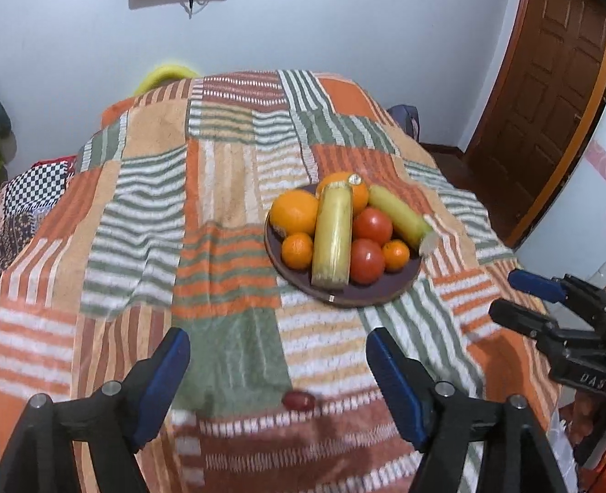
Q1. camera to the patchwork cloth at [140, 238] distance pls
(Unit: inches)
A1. 12.1 inches

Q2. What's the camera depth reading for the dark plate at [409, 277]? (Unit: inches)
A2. 11.7 inches

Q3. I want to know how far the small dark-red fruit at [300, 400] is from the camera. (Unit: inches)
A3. 7.7 inches

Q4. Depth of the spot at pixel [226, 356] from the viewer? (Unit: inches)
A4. 9.0 inches

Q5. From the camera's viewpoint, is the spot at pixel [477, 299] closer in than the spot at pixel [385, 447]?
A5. no

